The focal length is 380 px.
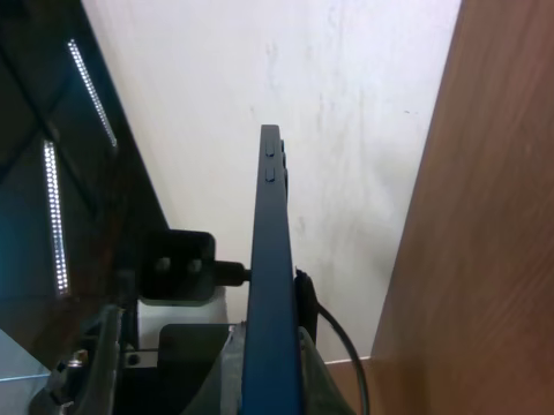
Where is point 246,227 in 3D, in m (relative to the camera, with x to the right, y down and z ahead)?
(-0.048, 0.032, 0.593)

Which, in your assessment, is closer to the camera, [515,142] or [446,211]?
[515,142]

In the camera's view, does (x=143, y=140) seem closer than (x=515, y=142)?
No

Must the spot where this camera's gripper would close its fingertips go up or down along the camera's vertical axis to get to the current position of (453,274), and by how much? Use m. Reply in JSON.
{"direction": "down", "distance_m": 0.051}

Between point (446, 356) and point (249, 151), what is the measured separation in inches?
15.31

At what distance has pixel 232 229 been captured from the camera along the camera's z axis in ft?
1.95

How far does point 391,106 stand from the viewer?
46.4 centimetres

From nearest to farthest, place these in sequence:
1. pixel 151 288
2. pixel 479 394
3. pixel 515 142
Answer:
pixel 151 288 < pixel 515 142 < pixel 479 394

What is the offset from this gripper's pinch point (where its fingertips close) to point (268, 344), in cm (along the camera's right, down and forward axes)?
(-0.2, -0.8, -2.2)

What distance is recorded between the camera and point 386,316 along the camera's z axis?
791mm

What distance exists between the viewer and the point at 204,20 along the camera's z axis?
379mm

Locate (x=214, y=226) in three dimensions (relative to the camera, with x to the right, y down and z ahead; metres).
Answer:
(-0.098, 0.030, 0.587)

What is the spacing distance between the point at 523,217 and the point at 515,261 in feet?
0.15

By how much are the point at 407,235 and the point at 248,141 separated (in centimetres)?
31.6

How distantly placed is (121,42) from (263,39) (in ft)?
0.48

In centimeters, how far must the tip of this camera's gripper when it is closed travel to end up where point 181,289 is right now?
13.6

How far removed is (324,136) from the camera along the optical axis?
48.8 centimetres

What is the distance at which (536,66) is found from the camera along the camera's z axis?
294mm

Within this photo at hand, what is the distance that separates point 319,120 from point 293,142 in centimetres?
4.4

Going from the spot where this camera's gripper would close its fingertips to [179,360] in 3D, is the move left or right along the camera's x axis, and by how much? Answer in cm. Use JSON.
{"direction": "left", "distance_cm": 5.0}

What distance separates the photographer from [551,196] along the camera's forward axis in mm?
292

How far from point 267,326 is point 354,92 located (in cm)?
41.6

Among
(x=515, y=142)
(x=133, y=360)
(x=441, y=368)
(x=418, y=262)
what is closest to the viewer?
(x=133, y=360)

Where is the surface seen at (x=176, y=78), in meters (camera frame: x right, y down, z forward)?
(-0.113, -0.144, 0.418)

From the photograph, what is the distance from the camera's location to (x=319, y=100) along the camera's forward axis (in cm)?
45.1

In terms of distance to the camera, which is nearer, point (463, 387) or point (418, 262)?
point (463, 387)

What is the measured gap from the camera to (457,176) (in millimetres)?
436
